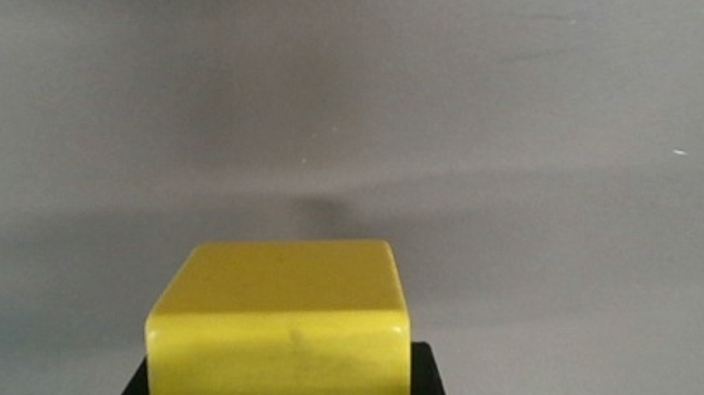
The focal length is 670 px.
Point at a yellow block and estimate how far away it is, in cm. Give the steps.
Position in the image: (277, 342)
Edge pixels: (151, 392), (407, 392)
Apparent span = 407 - 151 = 256 px
True span ~ 4.7 cm
Depth = focal length * true span / apparent span = 670 * 4.7 / 256 = 12.3 cm
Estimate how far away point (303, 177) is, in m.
0.19
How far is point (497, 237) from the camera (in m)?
0.20
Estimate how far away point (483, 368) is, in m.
0.22
